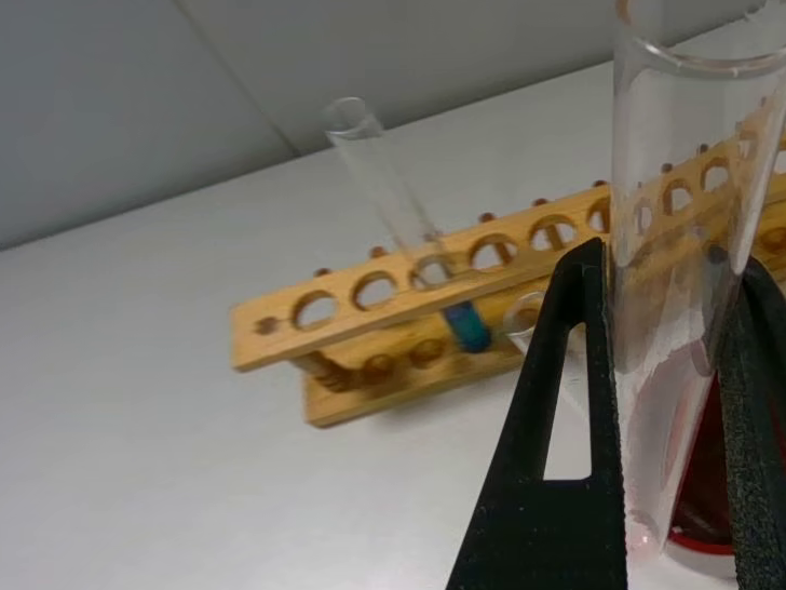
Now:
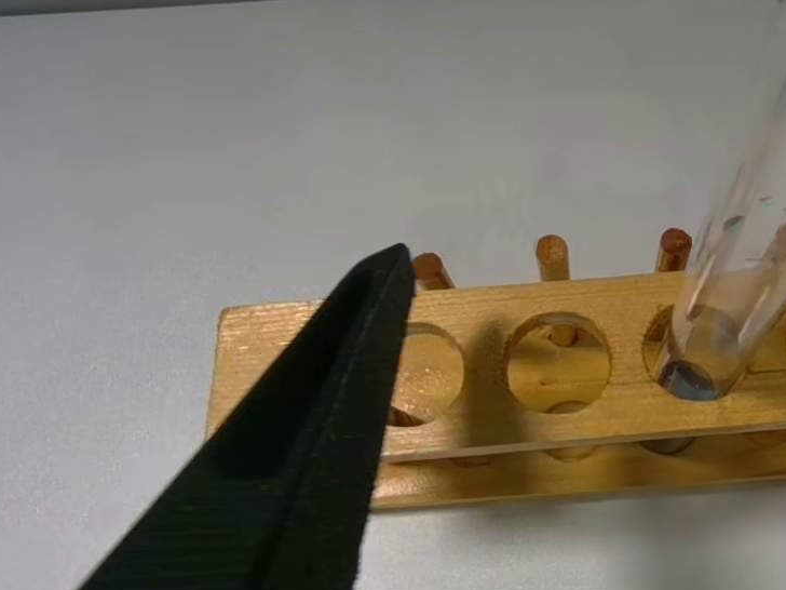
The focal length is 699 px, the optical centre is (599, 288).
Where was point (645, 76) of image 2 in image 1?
[459, 164]
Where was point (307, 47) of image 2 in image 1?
[264, 196]
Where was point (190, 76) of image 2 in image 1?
[200, 228]
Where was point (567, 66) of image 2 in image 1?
[414, 169]
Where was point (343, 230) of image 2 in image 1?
hidden
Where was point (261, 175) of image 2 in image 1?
[249, 272]
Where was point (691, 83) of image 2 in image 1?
[486, 161]
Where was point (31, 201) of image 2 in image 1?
[122, 318]
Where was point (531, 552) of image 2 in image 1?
[419, 423]
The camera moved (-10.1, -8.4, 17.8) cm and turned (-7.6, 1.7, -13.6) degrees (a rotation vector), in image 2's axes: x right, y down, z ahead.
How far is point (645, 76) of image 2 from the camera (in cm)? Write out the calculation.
In image 1: (459, 164)
Lens distortion: small
With the camera's turn undone = (459, 164) rotated by (7.6, -1.7, 13.6) degrees = (478, 32)
Parallax in x = 478 - 645 = -167 px
Pixels from centre = 478 - 599 = -121 px
Depth = (focal length · move right - pixels from centre · move ahead) / parallax = (699 · (-10.1) - (-121) · 17.8) / (-167) = (-7059.9 - (-2153.8)) / (-167) = -4906.1 / (-167) = 29.4 cm
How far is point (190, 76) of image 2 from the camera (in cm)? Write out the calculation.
In image 1: (200, 228)
Lens distortion: small
With the camera's turn undone = (200, 228) rotated by (7.6, -1.7, 13.6) degrees = (198, 32)
Parallax in y = 32 - 76 = -44 px
Pixels from centre = 32 - 288 = -256 px
Depth = (focal length · move down - pixels from centre · move ahead) / parallax = (699 · (-8.4) - (-256) · 17.8) / (-44) = (-5871.6 - (-4556.8)) / (-44) = -1314.8 / (-44) = 29.9 cm
